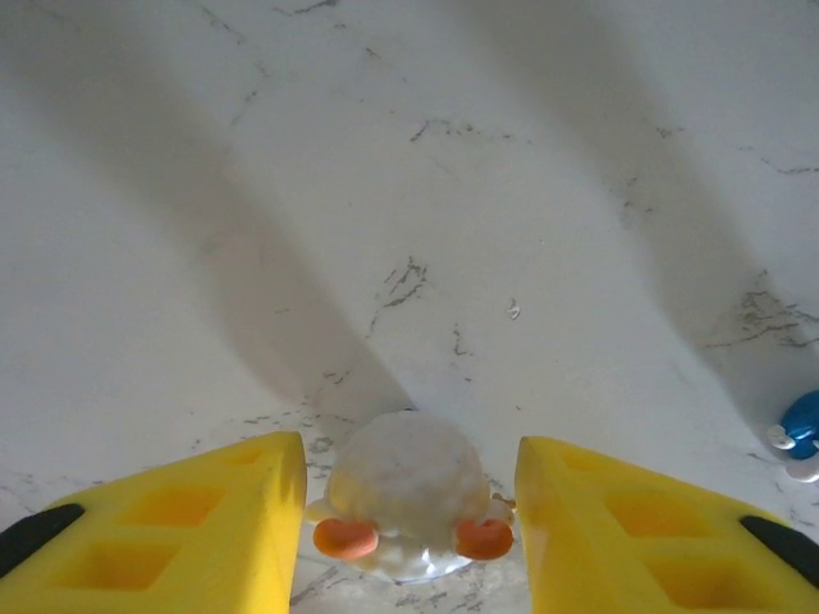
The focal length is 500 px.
Which way does the blue toy @ (803, 429) slide in the picture if it's pulled toward the whitish toy @ (407, 480), right or left? -> left
If the camera photo were rotated 360 degrees, which side of the blue toy @ (803, 429) would the whitish toy @ (407, 480) appear on: right or left? -> left
